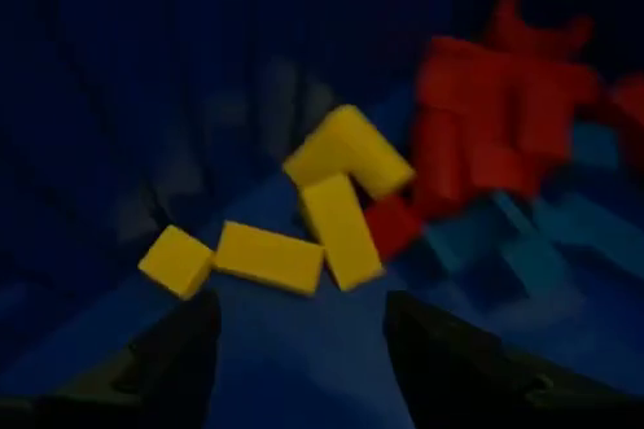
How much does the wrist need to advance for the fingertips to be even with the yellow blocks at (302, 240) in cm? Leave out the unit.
15.5

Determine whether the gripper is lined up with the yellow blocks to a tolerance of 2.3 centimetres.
No

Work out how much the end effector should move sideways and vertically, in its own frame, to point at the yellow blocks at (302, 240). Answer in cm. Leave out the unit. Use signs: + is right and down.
[1.3, 3.9]

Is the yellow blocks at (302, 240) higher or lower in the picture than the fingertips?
Higher

